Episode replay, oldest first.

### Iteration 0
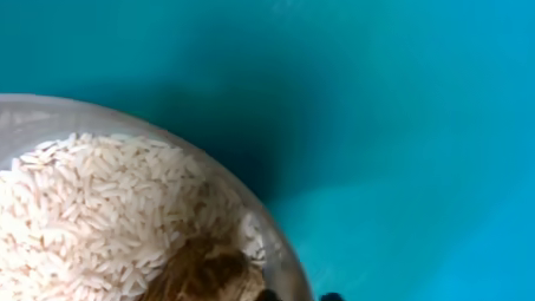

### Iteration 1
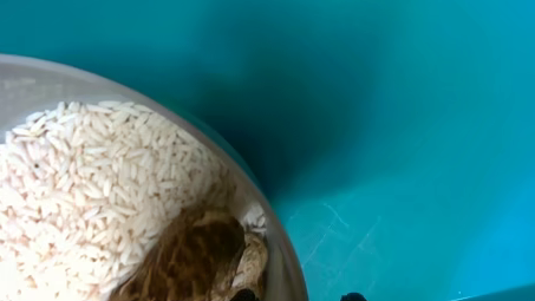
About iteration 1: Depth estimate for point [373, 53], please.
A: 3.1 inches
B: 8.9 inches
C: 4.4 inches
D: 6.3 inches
C
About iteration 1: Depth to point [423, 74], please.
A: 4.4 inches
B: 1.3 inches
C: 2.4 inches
A
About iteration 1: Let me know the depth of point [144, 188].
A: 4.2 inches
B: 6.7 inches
A
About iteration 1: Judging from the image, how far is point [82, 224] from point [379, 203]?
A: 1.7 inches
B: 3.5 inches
B
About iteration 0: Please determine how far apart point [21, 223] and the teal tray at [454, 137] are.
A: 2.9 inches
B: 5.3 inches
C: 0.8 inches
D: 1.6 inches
B
